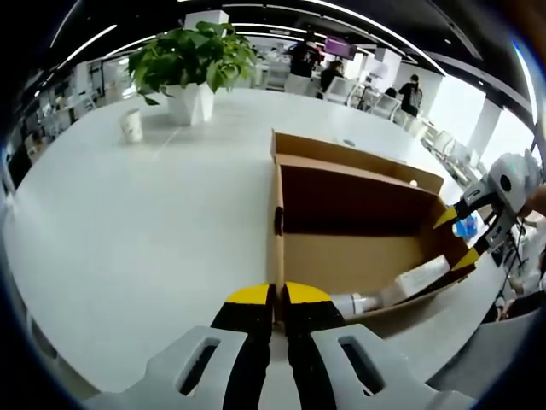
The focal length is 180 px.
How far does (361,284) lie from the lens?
199 mm

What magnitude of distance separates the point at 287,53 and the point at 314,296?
3067 millimetres

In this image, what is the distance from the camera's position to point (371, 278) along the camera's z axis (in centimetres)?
20.7

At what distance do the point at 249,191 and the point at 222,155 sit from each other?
0.120 m

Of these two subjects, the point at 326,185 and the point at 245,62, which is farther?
the point at 245,62

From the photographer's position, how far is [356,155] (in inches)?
13.80

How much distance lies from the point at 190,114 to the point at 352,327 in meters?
0.531

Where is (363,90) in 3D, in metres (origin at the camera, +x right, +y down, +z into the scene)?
(1.769, -2.370, 2.924)

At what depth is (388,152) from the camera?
0.531 meters

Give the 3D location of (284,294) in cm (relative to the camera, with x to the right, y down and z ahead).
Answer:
(0.3, 5.5, 10.1)

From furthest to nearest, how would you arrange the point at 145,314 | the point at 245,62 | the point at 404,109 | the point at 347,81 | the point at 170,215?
the point at 404,109 → the point at 347,81 → the point at 245,62 → the point at 170,215 → the point at 145,314

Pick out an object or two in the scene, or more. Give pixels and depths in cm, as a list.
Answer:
- small paper cup (132,125): 31.7 cm
- long white table (128,230): 19.4 cm
- leafy potted plant (192,61): 27.9 cm

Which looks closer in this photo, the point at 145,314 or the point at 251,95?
the point at 145,314

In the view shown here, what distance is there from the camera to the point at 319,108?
74.0 cm

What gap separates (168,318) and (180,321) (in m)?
0.015

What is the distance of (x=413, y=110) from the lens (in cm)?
233.4

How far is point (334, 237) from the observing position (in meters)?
0.242

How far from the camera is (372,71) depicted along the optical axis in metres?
2.663
